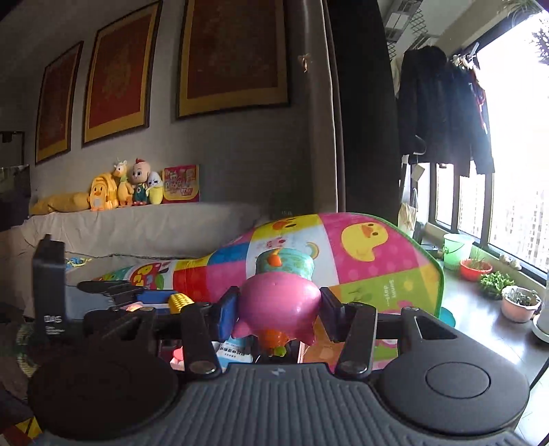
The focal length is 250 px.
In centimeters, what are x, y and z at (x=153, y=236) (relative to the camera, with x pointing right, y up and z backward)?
(-66.4, -2.7, -125.6)

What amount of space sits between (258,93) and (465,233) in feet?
9.01

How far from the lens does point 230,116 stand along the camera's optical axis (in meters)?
1.32

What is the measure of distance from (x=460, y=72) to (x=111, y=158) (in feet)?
8.08

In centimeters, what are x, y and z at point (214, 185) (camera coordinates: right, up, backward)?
(-35.6, 25.6, -139.1)

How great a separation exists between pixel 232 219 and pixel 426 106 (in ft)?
4.28

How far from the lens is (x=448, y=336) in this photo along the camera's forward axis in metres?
0.07

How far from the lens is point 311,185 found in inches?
49.61

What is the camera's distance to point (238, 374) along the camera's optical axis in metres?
0.05

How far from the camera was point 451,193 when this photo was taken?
2.72m

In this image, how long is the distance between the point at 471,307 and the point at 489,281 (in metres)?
0.31

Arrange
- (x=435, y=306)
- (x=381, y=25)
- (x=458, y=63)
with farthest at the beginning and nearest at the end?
1. (x=458, y=63)
2. (x=381, y=25)
3. (x=435, y=306)

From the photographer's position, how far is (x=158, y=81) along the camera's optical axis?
1326 millimetres

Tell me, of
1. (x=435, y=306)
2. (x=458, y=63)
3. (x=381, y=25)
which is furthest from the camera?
(x=458, y=63)

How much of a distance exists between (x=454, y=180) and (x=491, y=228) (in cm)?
87.1

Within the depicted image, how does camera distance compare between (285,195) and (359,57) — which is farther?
(285,195)

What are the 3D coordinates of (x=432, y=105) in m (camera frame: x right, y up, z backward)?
(0.933, 0.758, -1.206)

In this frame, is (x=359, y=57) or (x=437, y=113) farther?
(x=437, y=113)

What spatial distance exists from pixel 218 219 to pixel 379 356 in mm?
973

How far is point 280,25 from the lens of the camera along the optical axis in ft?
3.81

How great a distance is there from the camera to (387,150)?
976mm

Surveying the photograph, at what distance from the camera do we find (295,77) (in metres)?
1.23

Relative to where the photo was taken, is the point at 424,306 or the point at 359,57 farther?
the point at 359,57
